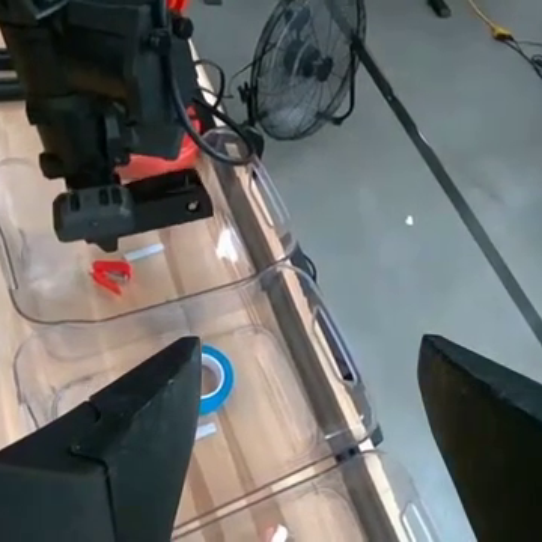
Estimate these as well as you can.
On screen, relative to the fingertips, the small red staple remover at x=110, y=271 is higher.
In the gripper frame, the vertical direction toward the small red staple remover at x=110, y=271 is down.
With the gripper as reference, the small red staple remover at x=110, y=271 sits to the left.
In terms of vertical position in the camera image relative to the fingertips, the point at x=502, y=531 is further down.
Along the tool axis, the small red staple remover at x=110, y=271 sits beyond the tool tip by 382 millimeters.
